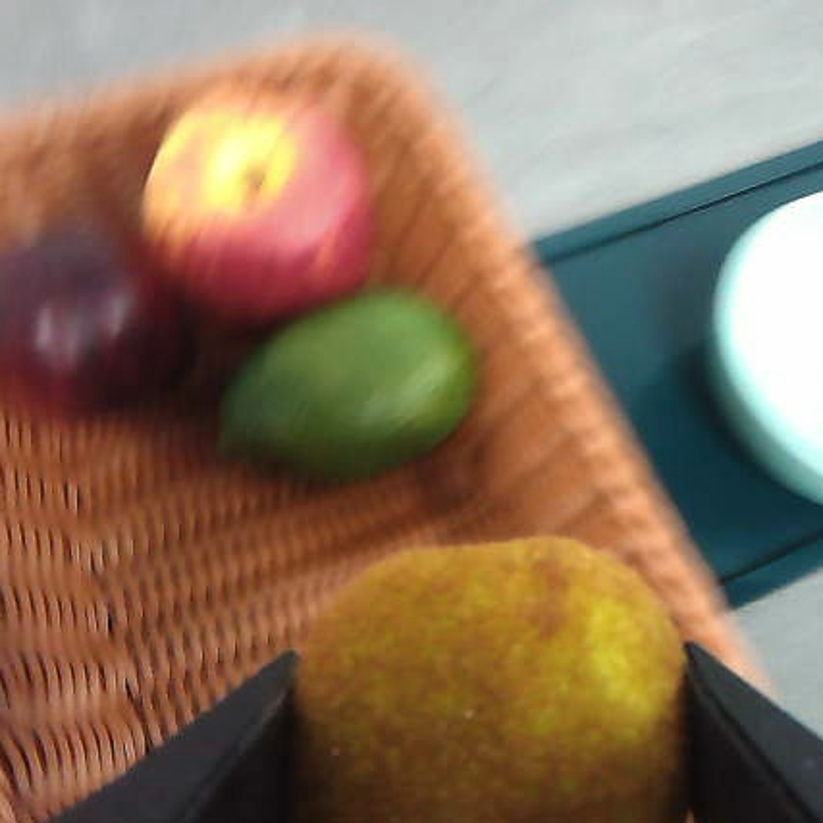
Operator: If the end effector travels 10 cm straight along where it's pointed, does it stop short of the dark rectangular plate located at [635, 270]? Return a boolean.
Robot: true
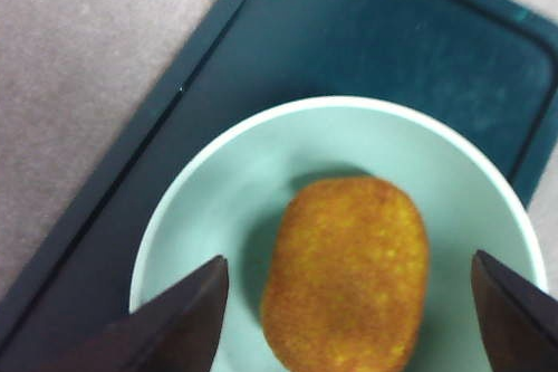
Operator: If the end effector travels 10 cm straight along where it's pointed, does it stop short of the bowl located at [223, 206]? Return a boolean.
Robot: false
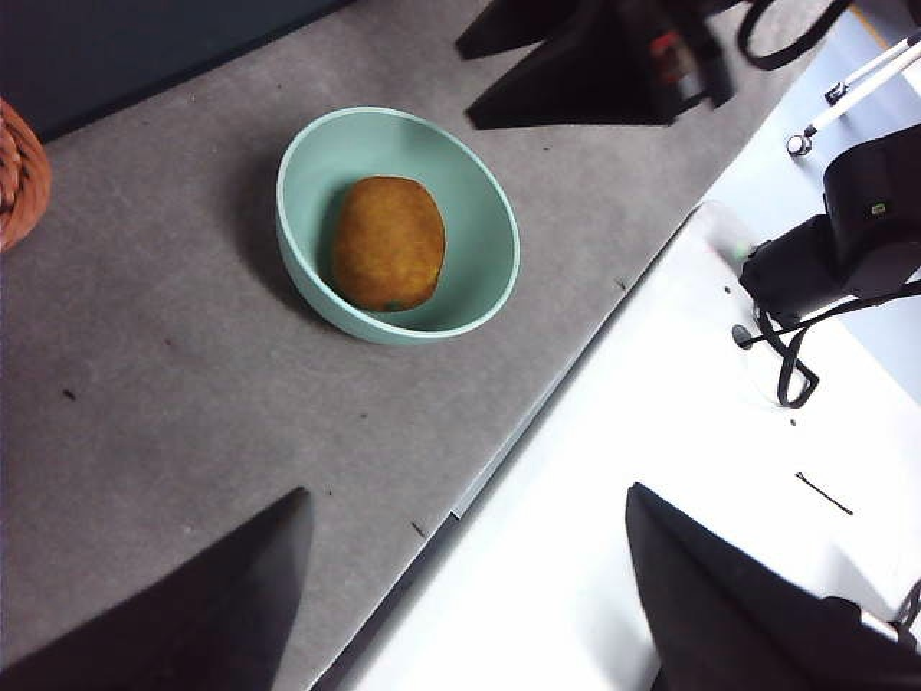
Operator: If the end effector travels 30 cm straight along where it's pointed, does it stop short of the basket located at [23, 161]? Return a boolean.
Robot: false
